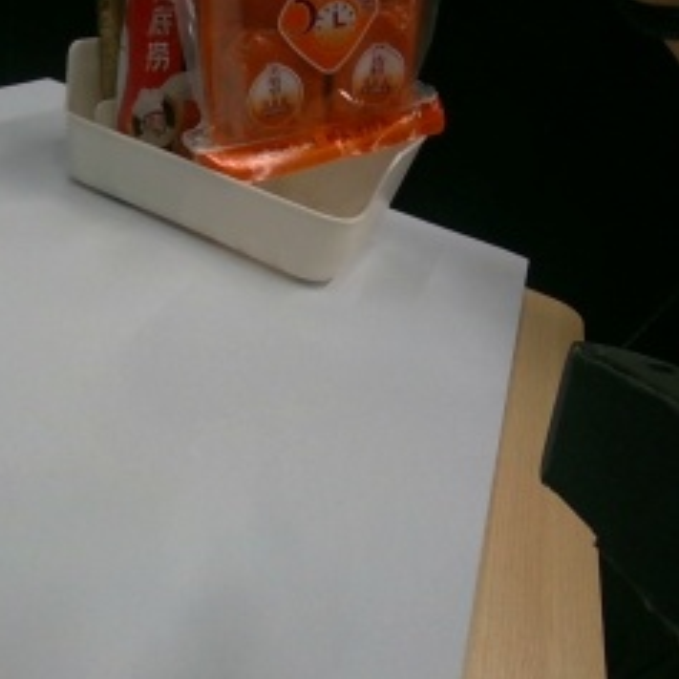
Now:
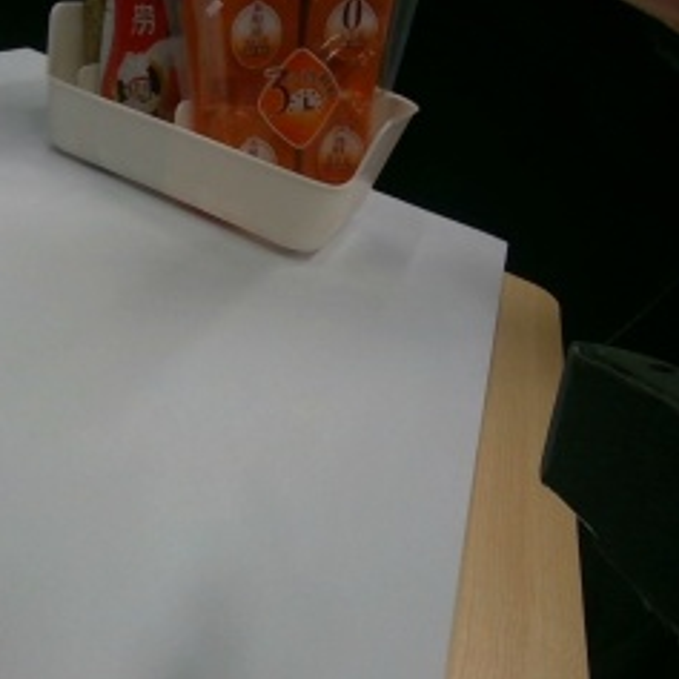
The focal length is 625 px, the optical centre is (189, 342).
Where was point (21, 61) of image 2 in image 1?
[42, 93]
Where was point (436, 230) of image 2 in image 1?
[455, 249]
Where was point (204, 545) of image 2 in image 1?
[217, 582]
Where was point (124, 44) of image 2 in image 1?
[139, 80]
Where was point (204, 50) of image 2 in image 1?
[216, 84]
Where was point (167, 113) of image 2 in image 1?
[181, 147]
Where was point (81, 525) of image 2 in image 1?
[97, 564]
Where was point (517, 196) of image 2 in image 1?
[538, 210]
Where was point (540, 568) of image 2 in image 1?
[558, 599]
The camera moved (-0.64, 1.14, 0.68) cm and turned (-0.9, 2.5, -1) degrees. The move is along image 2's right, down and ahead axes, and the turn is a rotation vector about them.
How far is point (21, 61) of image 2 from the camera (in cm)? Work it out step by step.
Match in image 1: (42, 93)
Lens distortion: small
With the camera's turn undone = (42, 93) rotated by (0.9, -2.5, 1) degrees = (16, 76)
Parallax in y = 76 - 61 = 15 px
Pixels from centre = 76 - 342 = -266 px
Depth = (focal length * move down - pixels from centre * move ahead) / parallax = (625 * 1.14 - (-266) * 0.68) / 15 = (712.5 - (-180.88)) / 15 = 893.38 / 15 = 59.6 cm
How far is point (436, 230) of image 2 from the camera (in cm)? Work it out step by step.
Match in image 1: (455, 249)
Lens distortion: small
With the camera's turn undone = (455, 249) rotated by (0.9, -2.5, 1) degrees = (426, 245)
Parallax in y = 245 - 230 = 15 px
Pixels from centre = 245 - 342 = -97 px
Depth = (focal length * move down - pixels from centre * move ahead) / parallax = (625 * 1.14 - (-97) * 0.68) / 15 = (712.5 - (-65.96)) / 15 = 778.46 / 15 = 51.9 cm
